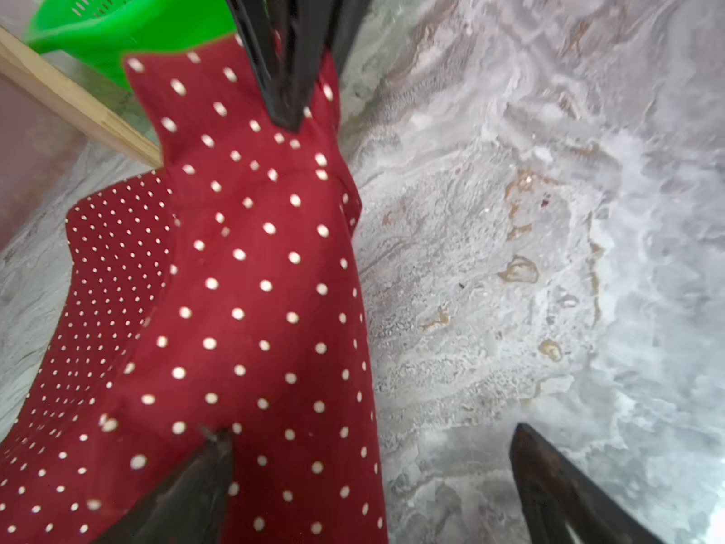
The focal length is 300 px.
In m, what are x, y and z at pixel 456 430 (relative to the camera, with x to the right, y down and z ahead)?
(0.039, 0.062, 0.127)

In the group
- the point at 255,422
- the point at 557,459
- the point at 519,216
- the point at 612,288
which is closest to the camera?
the point at 557,459

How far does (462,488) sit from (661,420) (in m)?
0.07

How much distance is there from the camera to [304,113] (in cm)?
11.0

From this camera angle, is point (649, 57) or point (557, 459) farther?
point (649, 57)

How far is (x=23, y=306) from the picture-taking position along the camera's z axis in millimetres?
313

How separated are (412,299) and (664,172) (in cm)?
12.2

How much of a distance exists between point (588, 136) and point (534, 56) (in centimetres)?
6.4

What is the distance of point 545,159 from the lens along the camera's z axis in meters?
0.15

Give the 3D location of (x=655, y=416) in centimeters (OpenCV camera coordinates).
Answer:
(10.2, 4.7, 10.4)

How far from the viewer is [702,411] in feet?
0.33

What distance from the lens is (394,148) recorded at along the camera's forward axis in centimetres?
19.3

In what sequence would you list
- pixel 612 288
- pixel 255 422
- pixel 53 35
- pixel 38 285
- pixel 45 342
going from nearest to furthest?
pixel 255 422
pixel 612 288
pixel 53 35
pixel 45 342
pixel 38 285

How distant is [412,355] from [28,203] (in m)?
0.52

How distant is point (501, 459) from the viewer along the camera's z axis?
0.12m

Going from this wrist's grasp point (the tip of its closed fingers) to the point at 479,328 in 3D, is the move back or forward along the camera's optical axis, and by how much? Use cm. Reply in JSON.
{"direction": "forward", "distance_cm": 4.1}

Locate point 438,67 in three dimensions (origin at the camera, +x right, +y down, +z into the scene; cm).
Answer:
(5.2, -12.9, 20.2)

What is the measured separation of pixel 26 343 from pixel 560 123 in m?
0.45

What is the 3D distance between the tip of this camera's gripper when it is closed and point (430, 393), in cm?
4.8

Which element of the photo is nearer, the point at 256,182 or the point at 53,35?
the point at 256,182

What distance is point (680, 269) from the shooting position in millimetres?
114

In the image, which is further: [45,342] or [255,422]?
[45,342]

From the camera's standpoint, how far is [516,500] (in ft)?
0.36

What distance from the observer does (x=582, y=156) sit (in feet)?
0.47

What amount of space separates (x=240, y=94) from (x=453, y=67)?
0.15 metres

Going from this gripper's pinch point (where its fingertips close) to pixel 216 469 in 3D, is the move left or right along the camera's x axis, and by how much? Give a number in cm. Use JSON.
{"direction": "left", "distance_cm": 4.4}

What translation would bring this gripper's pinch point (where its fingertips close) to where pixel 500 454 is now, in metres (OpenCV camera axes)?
(0.050, 0.018, 0.022)
